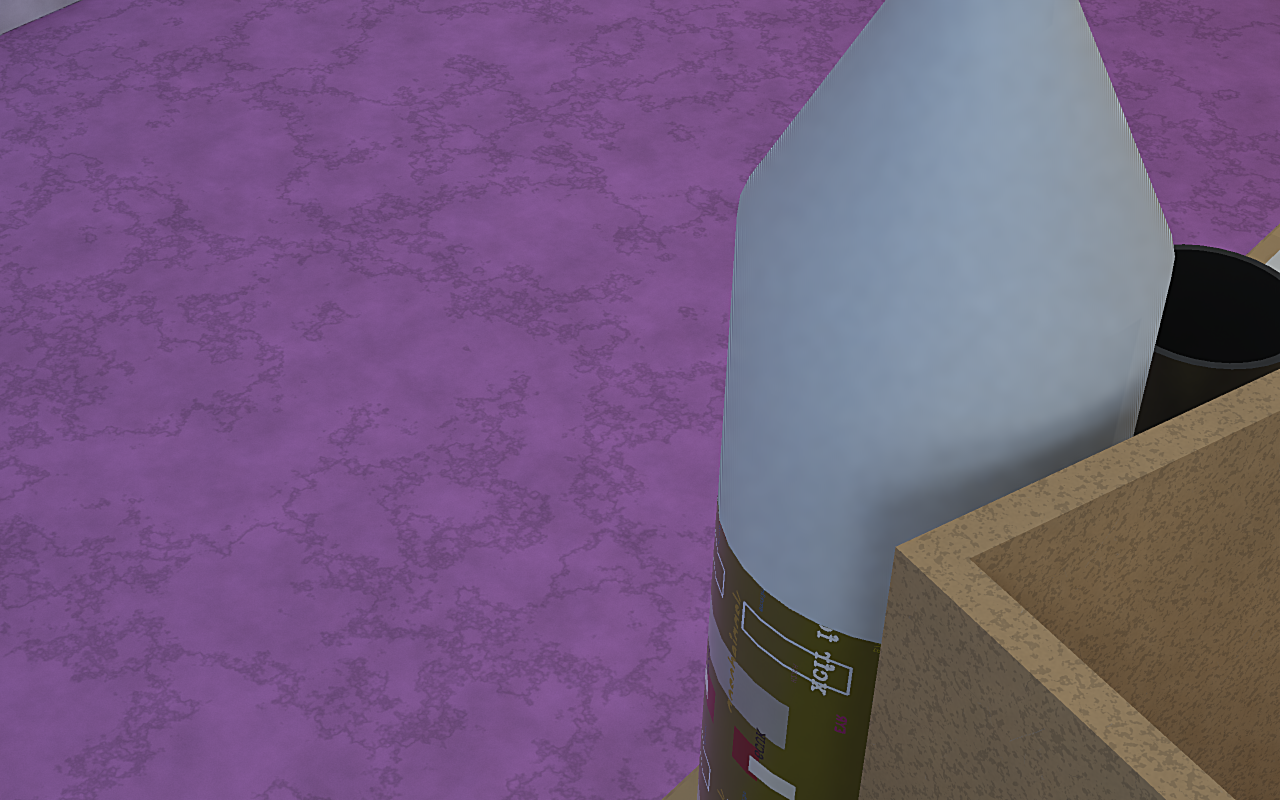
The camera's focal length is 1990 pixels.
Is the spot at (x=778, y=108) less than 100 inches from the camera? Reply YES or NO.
YES
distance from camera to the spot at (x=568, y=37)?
Around 91.2 inches
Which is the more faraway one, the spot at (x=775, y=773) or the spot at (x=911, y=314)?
The spot at (x=775, y=773)
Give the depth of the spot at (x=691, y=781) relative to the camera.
Around 23.1 inches
